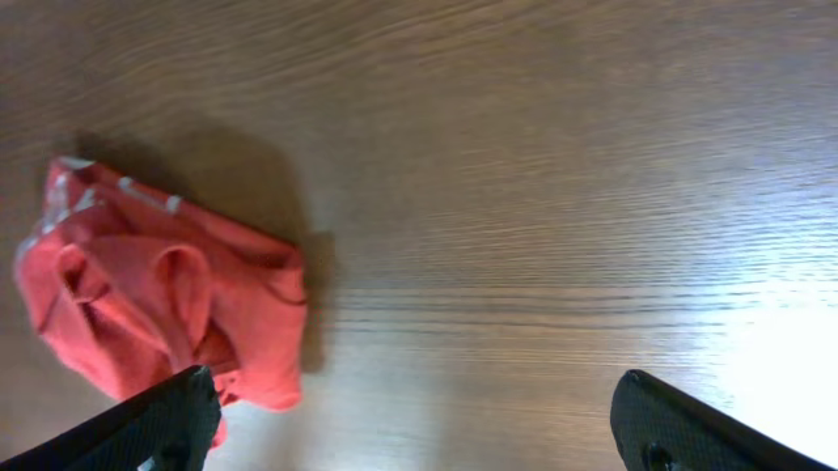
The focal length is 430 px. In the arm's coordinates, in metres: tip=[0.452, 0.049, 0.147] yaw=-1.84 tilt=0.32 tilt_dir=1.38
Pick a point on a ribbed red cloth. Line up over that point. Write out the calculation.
Ribbed red cloth: pixel (161, 289)
Where the gripper would land: (509, 178)
Gap right in the image ≈ -0.207 m
Gap up in the image ≈ -0.080 m
Image right, in the arm's axes = (cos(yaw), sin(yaw)) = (cos(-1.84), sin(-1.84)) = (-0.266, -0.964)
Image up, in the arm's axes = (-sin(yaw), cos(yaw)) = (0.964, -0.266)
Move = gap right × image right + gap up × image up = -0.207 × (-0.266, -0.964) + (-0.080) × (0.964, -0.266) = (-0.022, 0.221) m
New position = tip + move = (0.452, 0.049) + (-0.022, 0.221) = (0.430, 0.270) m
Distance to move = √((-0.022)² + 0.221²) = 0.222 m
Lined up before the move (within 0.02 m)? 0.222 ≥ 0.02, so no
